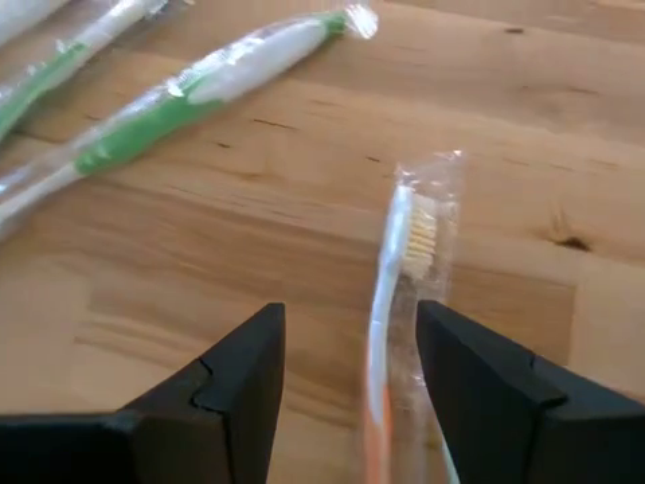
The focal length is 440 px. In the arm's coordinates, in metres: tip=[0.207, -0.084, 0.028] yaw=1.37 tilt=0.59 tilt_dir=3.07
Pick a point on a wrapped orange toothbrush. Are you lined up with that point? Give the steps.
Wrapped orange toothbrush: pixel (395, 316)
Going straight down, the gripper lands at: (358, 321)
Offset right in the image ~ 0.012 m
Offset up in the image ~ 0.001 m
Image right, in the arm's axes = (cos(yaw), sin(yaw)) = (cos(1.37), sin(1.37)) = (0.199, 0.980)
Image up, in the arm's axes = (-sin(yaw), cos(yaw)) = (-0.980, 0.199)
Move = offset right * image right + offset up * image up = 0.012 * (0.199, 0.980) + 0.001 * (-0.980, 0.199) = (0.001, 0.012) m
Goal = tip + move = (0.207, -0.084) + (0.001, 0.012) = (0.208, -0.072) m
Distance to move = sqrt(0.001**2 + 0.012**2) = 0.012 m
Lined up (within 0.02 m)? 0.012 < 0.02, so yes
